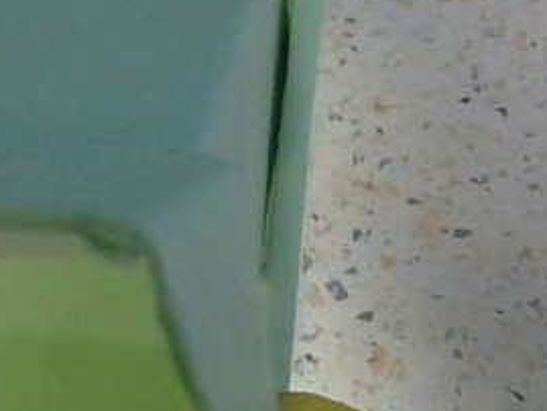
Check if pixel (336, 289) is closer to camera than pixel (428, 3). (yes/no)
yes
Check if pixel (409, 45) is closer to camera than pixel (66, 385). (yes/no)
no
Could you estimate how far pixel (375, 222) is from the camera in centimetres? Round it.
roughly 17 centimetres
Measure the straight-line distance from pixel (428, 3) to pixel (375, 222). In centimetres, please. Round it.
roughly 6 centimetres
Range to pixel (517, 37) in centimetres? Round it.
roughly 18 centimetres
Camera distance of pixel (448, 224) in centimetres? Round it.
roughly 17 centimetres
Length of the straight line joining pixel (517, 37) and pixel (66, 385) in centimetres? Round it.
roughly 12 centimetres
